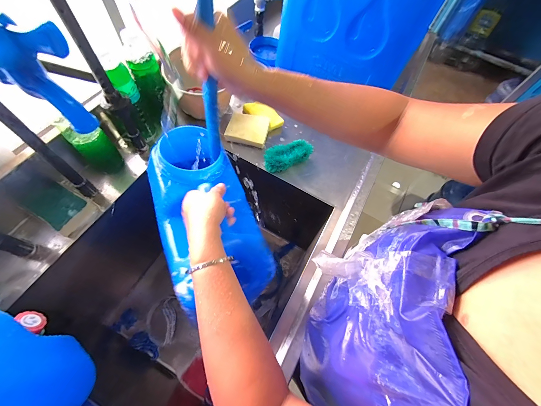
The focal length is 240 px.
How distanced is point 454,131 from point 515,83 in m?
2.234

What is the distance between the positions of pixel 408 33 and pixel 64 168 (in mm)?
719

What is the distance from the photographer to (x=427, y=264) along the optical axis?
0.214 m

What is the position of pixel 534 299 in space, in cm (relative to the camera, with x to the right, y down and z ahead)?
(17.5, 6.4, 16.2)

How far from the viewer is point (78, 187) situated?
487 millimetres

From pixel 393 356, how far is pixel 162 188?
39.3 centimetres

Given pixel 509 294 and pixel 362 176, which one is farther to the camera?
pixel 362 176

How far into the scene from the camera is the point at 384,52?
53.3 centimetres

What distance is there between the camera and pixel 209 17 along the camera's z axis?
0.260 meters

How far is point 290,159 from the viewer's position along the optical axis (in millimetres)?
580

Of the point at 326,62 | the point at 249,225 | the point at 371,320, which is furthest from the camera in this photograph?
the point at 326,62

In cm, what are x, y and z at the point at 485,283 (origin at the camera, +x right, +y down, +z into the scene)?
(16.7, 6.2, 18.9)

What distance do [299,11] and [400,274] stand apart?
591 mm

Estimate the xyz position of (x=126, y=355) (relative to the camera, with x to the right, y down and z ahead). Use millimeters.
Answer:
(-396, 418, 668)

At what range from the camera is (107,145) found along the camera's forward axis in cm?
51.3

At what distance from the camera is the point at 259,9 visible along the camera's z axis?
73.1 cm

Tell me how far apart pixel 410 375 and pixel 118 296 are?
835 mm

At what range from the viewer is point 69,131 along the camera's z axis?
0.456 meters

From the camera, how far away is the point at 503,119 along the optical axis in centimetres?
22.9

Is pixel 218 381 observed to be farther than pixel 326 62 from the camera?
No

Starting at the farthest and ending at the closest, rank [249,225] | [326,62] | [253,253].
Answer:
[326,62]
[249,225]
[253,253]

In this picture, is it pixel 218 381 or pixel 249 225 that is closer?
pixel 218 381

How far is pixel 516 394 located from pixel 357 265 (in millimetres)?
148
